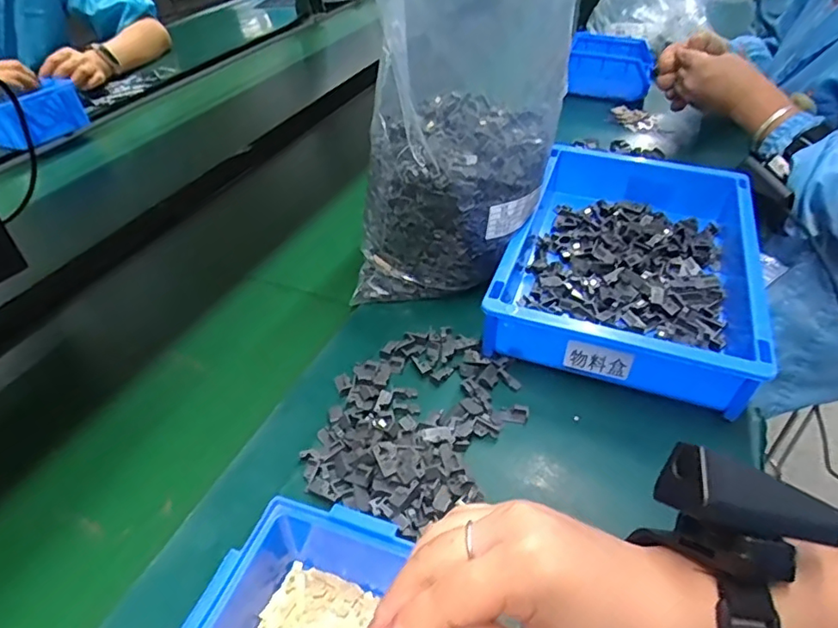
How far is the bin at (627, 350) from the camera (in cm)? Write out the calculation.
Opposite edges: (484, 295), (776, 373)
True size ≈ 29.0 cm
Size in the image = sqrt((776 - 484)^2 + (373 - 295)^2) = 302 px
Focal length ≈ 560 px
Depth = focal length * true size / size in the image = 560 * 29.0 / 302 = 53.8 cm
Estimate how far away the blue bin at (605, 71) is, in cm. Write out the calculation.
Opposite edges: (568, 65), (655, 65)
True size ≈ 14.5 cm
Size in the image = 655 - 568 = 87 px
Depth = focal length * true size / size in the image = 560 * 14.5 / 87 = 93.3 cm
